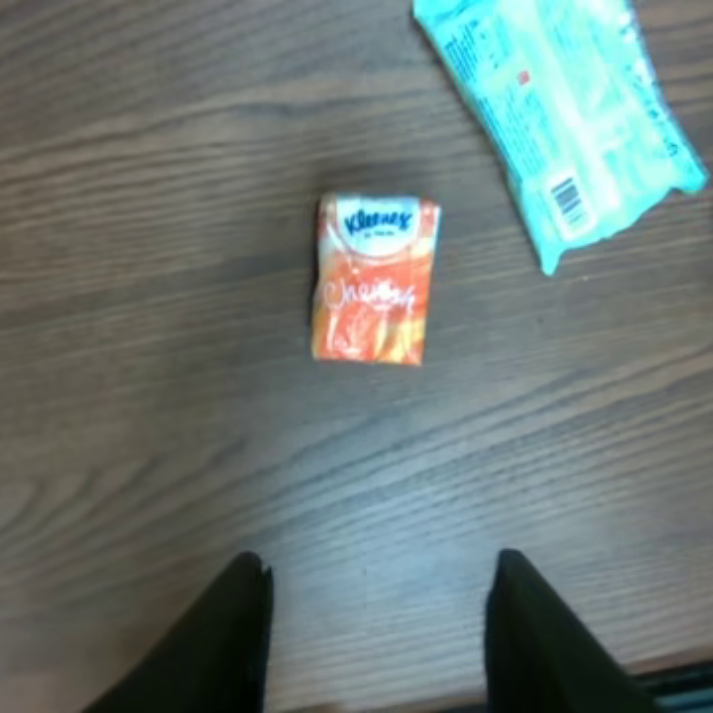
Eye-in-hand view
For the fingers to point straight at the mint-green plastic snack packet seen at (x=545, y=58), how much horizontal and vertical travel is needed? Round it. Needs 3 inches right and 3 inches up to point at the mint-green plastic snack packet.
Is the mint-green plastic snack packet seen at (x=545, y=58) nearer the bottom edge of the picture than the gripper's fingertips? No.
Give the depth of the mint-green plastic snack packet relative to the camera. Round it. The camera is 10 inches from the mint-green plastic snack packet.
